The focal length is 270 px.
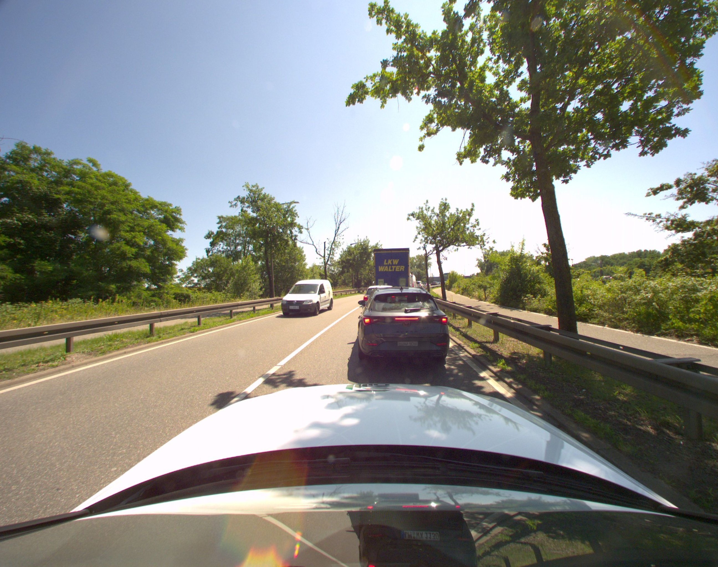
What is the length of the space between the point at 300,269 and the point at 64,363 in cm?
2539

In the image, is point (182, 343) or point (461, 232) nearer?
point (182, 343)

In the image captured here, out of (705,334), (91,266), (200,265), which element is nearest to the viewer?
(705,334)

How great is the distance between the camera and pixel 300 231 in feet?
62.3

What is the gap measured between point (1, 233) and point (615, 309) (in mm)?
29759

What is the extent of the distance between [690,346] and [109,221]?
2644 cm

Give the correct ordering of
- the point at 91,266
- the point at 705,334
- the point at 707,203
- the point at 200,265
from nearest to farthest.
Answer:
the point at 705,334, the point at 707,203, the point at 91,266, the point at 200,265

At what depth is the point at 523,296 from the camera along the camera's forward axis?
39.0ft

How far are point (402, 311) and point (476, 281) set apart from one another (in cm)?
2036

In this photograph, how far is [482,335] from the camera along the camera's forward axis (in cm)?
673

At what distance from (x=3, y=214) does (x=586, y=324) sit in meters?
32.3

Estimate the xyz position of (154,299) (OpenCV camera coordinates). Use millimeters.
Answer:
(-15225, 1227, 19489)

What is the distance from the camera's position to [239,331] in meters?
8.88

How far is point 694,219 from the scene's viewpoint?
10.9 m

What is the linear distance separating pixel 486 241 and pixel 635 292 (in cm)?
980

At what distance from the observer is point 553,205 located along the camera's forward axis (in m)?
4.92

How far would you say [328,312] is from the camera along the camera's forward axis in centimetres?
1479

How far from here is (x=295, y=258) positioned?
100 ft

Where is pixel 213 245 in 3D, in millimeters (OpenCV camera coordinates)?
(-22352, -5333, 40008)

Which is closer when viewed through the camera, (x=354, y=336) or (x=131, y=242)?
(x=354, y=336)

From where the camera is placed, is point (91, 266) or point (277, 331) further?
point (91, 266)

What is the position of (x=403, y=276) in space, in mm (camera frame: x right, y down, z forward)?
(2848, -412, 19385)

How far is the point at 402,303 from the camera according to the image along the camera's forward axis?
4.79m
